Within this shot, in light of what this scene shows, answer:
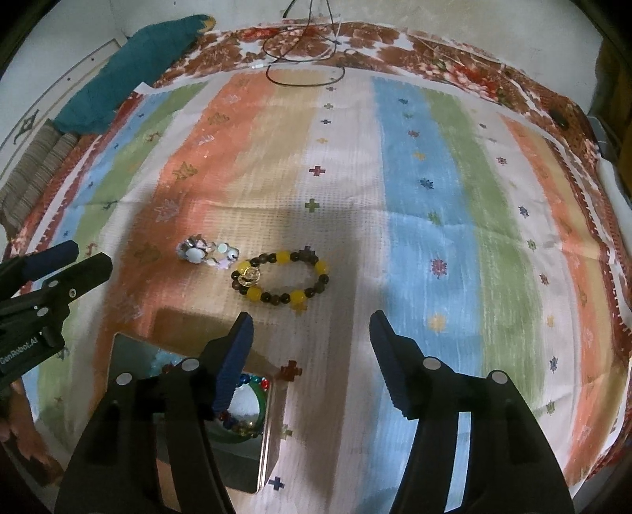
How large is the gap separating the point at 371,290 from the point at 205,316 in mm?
161

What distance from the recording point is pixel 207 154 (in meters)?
0.31

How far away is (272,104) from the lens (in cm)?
36.4

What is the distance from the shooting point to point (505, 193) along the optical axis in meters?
0.28

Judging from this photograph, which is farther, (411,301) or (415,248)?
(415,248)

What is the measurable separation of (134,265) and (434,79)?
0.73 m

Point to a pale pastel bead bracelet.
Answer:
(207, 251)

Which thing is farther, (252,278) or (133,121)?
(133,121)

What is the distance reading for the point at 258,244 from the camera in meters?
0.25

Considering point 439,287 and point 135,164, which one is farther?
point 135,164

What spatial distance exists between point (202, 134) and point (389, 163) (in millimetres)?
298

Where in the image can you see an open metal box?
(264, 443)

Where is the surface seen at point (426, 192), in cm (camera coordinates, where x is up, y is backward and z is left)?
(8.3, -27.4, -13.9)

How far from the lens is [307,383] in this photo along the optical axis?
0.19m

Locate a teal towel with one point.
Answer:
[134, 66]

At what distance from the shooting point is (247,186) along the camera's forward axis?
284mm

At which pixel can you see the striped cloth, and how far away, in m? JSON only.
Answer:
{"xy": [434, 198], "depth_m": 0.270}

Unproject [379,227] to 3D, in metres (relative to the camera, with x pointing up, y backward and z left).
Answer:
(0.033, -0.249, -0.067)

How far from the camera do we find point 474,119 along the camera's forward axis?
37.2 cm

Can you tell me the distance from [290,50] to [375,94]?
1.059 ft

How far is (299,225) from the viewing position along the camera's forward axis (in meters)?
0.26
